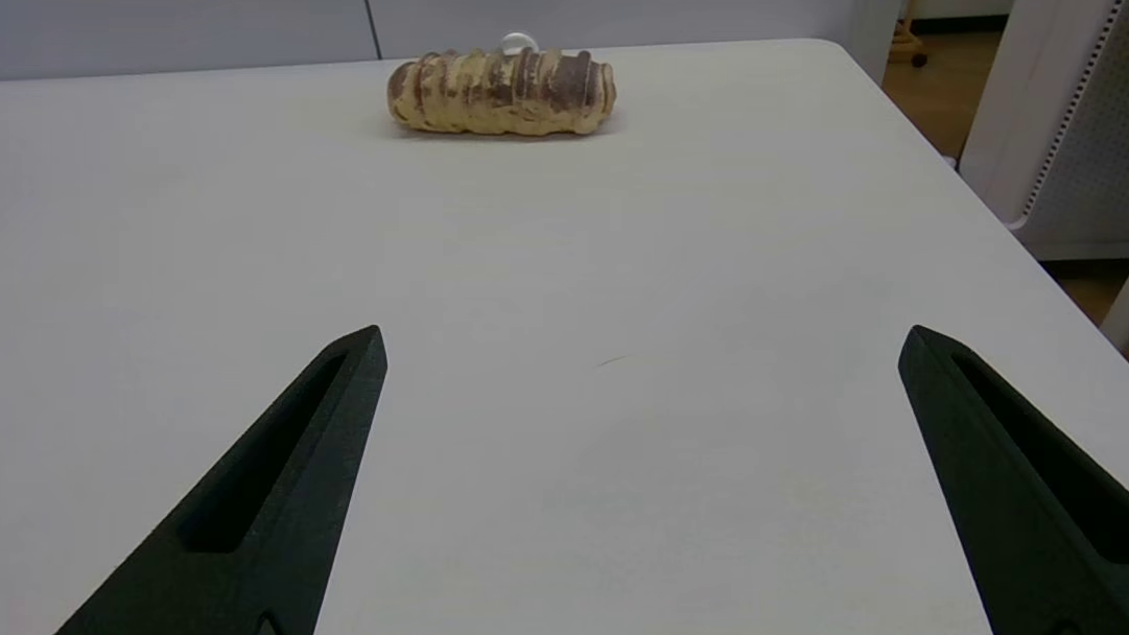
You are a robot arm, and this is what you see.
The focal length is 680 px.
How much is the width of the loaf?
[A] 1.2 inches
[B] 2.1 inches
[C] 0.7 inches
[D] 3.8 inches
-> B
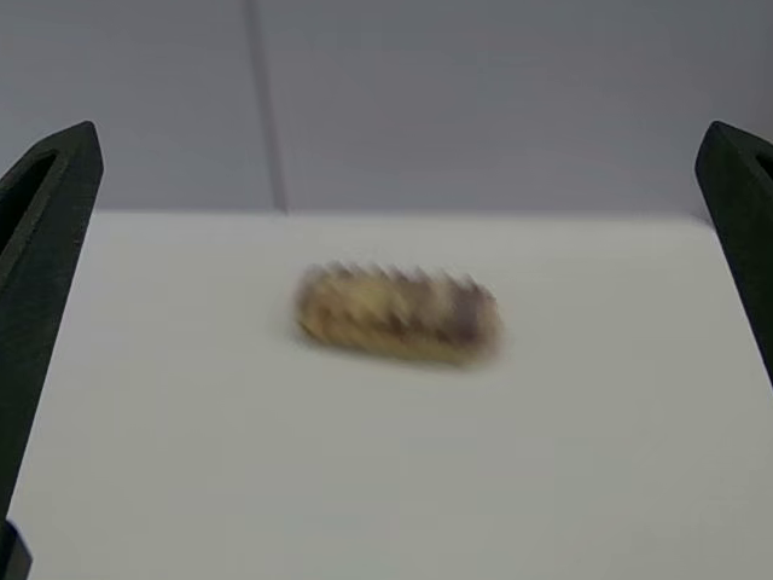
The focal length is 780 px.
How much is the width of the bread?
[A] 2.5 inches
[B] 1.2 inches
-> A
